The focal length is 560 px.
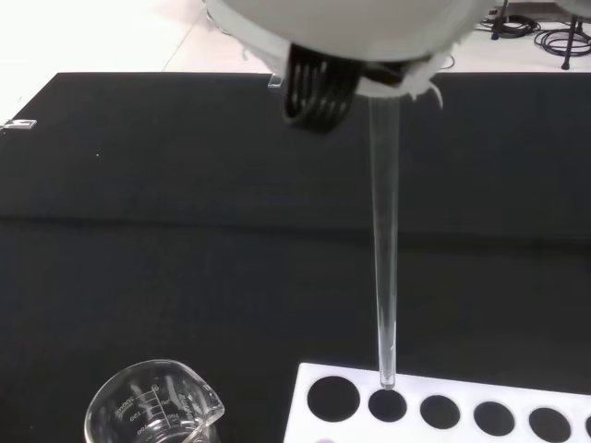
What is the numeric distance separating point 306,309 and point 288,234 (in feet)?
0.325

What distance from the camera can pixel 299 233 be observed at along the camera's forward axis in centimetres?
56.1

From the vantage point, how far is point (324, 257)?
0.534 metres

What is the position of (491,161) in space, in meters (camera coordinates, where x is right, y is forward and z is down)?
(0.215, 0.631, -0.068)

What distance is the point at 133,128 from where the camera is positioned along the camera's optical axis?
28.98 inches

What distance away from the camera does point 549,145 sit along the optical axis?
64.4cm

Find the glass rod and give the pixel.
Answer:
[382,268]

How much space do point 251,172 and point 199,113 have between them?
15.9 cm

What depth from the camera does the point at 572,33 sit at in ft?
8.001

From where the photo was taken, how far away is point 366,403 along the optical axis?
32.2 centimetres

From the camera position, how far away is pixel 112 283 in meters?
0.527

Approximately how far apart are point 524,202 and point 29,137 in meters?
0.607

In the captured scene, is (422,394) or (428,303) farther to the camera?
(428,303)

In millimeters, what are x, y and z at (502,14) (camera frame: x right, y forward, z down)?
(985, 2743, -1005)

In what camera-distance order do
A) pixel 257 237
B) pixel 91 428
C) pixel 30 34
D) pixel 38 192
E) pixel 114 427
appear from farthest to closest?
pixel 30 34, pixel 38 192, pixel 257 237, pixel 114 427, pixel 91 428

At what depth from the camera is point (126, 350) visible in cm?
46.8

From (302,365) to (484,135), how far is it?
17.11 inches

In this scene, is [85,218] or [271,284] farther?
[85,218]
